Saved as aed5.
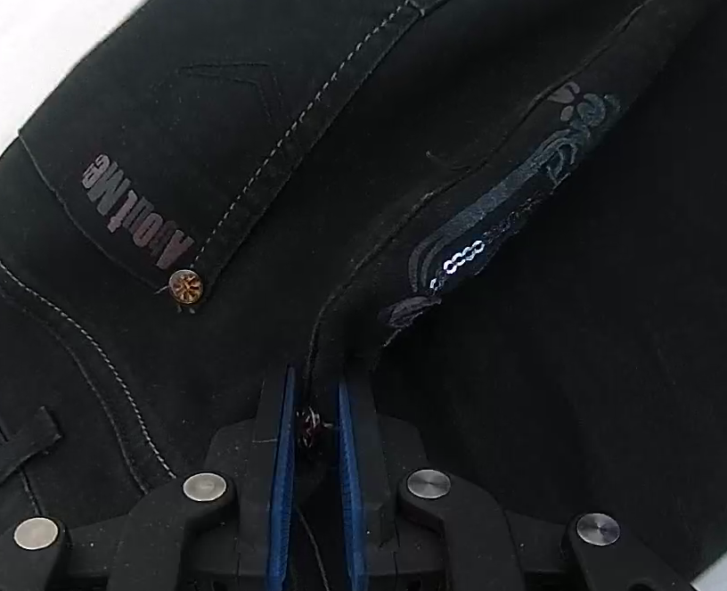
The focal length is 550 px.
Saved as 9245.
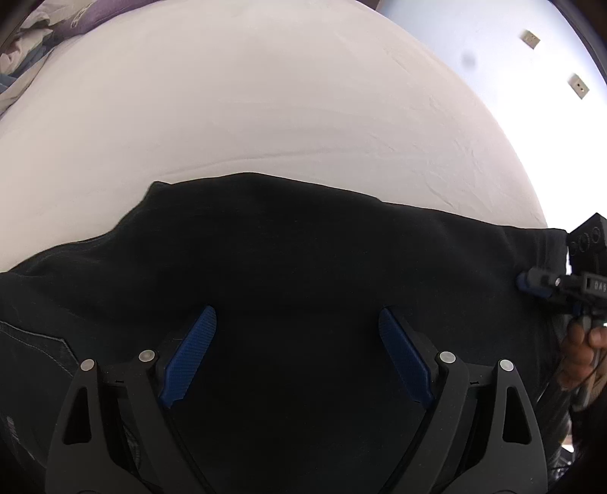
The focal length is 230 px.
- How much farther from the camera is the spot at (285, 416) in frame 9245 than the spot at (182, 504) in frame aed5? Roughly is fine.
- 4 cm
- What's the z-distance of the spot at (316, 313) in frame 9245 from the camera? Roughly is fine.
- 14 cm
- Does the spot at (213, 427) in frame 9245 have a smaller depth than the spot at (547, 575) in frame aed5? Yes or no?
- no
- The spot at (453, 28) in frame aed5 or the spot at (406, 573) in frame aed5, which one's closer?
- the spot at (406, 573) in frame aed5
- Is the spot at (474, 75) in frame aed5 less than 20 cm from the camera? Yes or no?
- yes
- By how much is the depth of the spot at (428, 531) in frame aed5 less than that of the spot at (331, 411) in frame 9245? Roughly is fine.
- 4 cm
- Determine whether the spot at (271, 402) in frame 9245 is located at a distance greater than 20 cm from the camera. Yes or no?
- no
